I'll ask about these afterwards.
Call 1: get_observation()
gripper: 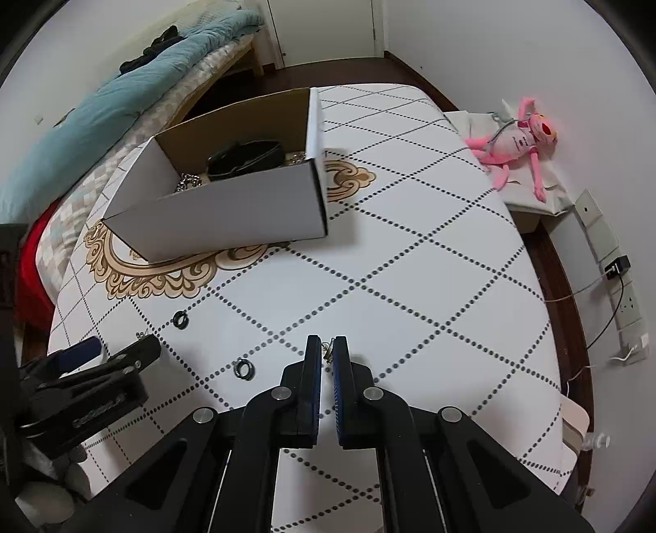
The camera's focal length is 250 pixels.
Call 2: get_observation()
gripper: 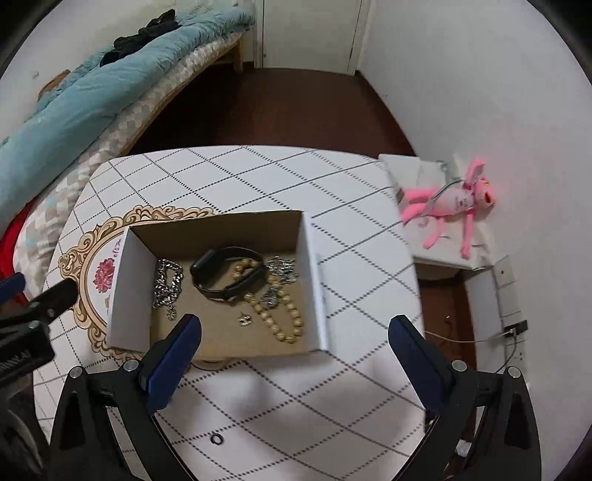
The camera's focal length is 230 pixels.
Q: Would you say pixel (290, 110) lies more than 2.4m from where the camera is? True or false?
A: false
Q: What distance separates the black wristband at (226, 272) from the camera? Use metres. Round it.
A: 0.23m
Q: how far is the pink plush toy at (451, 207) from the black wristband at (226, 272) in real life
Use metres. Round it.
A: 0.67m
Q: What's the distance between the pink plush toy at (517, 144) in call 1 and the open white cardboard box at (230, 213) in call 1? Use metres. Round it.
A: 0.73m
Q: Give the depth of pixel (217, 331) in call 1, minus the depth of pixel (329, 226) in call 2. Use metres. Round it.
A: -0.11m
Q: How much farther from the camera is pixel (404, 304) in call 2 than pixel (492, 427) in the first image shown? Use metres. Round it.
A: 0.12m
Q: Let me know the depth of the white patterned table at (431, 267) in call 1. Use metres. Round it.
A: 0.16m
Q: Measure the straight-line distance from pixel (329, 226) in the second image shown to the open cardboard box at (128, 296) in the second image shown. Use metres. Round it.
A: 0.23m
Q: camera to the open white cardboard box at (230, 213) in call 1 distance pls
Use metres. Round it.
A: 0.15m
